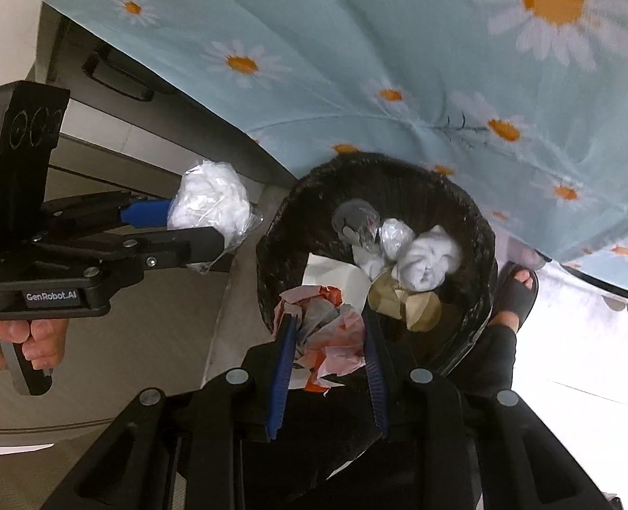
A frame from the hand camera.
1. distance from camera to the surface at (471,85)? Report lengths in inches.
4.3 inches
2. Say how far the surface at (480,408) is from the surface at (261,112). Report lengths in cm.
26.0 centimeters
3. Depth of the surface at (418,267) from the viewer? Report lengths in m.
0.296 meters
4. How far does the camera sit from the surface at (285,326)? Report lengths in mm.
109 millimeters
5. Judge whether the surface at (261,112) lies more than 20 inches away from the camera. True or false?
false
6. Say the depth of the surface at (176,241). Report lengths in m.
0.126 meters
